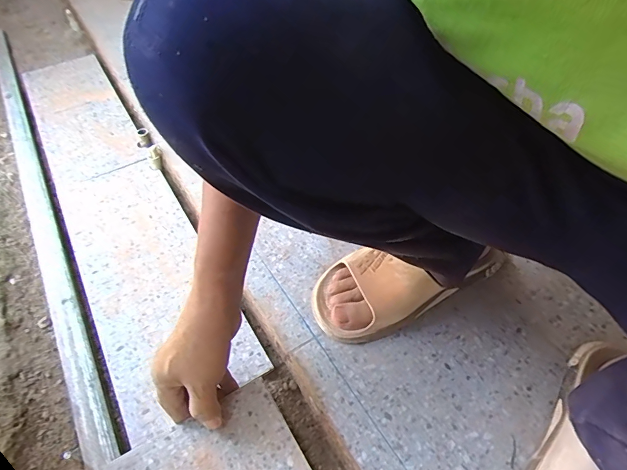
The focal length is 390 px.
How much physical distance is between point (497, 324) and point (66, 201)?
0.71 m

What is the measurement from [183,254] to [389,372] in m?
0.35

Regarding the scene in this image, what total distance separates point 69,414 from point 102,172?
17.11 inches

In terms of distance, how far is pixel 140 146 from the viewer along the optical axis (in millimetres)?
768

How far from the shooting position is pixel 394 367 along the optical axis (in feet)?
1.52

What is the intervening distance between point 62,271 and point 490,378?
0.61m

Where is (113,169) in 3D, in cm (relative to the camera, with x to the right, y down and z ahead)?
(-37.6, -12.3, 73.3)

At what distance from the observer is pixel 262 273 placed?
55.0 cm

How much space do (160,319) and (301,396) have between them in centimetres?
21.7

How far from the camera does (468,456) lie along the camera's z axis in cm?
40.2

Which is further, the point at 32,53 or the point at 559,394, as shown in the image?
the point at 32,53

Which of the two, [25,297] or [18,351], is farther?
[25,297]

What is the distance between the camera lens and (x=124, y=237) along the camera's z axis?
624 mm

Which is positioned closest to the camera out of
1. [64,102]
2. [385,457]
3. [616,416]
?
[616,416]

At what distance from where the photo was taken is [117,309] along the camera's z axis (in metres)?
0.54

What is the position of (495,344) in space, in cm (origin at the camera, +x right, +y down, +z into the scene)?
(22.5, 13.6, 48.2)

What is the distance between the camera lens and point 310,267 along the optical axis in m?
0.56

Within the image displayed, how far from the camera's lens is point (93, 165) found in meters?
0.73

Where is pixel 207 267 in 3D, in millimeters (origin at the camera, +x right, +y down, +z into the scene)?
(-97, 29, 356)

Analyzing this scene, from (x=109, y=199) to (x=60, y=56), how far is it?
0.62m

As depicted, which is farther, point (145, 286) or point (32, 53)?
point (32, 53)

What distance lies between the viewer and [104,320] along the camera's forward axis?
20.96 inches

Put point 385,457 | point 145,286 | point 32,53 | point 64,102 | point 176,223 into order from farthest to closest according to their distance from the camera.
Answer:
point 32,53 > point 64,102 > point 176,223 > point 145,286 > point 385,457
